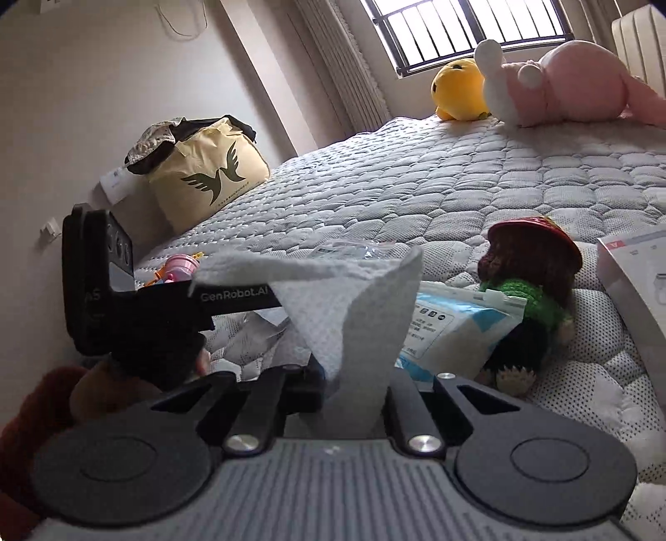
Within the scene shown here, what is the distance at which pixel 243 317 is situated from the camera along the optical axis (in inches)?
14.00

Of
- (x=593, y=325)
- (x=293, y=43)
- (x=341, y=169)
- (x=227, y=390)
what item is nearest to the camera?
(x=227, y=390)

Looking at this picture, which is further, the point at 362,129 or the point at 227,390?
the point at 362,129

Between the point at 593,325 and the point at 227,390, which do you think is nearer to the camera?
the point at 227,390

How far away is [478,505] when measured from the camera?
3.8 centimetres

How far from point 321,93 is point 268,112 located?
592 millimetres

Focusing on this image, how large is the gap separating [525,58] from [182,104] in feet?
6.794

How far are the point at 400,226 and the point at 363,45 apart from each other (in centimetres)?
220.5

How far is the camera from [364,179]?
670 mm

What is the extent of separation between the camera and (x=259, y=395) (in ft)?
0.243

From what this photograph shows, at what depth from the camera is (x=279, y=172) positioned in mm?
1450

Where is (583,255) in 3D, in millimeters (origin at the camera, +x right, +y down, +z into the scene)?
(210, -22, 197)

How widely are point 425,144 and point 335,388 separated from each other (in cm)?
83.1

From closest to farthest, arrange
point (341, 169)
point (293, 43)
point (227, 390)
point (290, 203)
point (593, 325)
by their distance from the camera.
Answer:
point (227, 390)
point (593, 325)
point (290, 203)
point (341, 169)
point (293, 43)

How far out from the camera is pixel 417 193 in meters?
0.461

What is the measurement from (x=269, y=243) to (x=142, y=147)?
893mm

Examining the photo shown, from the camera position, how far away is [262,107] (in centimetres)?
174.5

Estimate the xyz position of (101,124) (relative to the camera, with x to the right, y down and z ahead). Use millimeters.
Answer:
(-1136, -770, 1054)

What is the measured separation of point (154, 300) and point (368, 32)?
2.443 metres

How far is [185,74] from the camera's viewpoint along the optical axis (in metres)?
1.332

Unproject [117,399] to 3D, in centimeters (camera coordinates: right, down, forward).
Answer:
(-13.6, 7.5, 15.1)

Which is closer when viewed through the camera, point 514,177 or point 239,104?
point 514,177

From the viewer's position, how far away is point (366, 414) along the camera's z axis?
0.083 meters
